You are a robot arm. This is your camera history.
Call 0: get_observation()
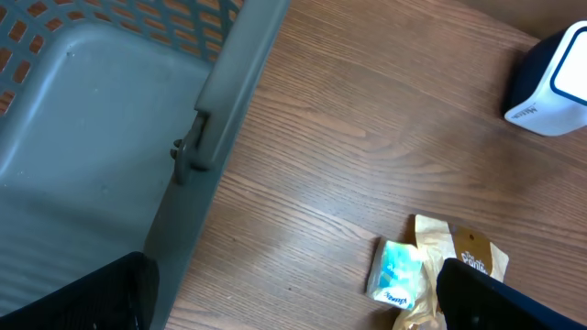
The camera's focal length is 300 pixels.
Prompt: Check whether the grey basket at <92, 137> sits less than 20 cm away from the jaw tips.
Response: nope

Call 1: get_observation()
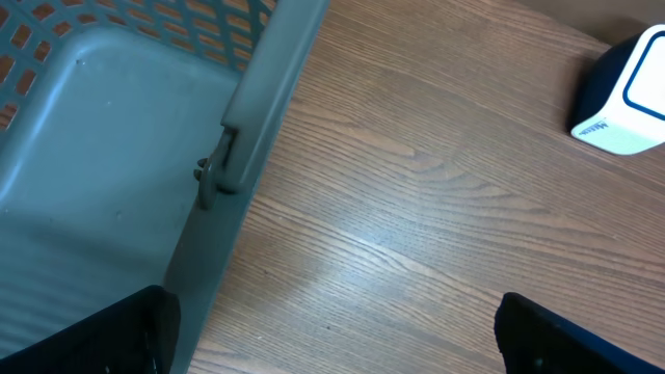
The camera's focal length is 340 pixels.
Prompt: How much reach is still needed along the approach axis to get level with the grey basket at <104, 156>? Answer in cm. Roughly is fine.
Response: 26 cm

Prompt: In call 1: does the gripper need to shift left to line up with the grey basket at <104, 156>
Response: yep

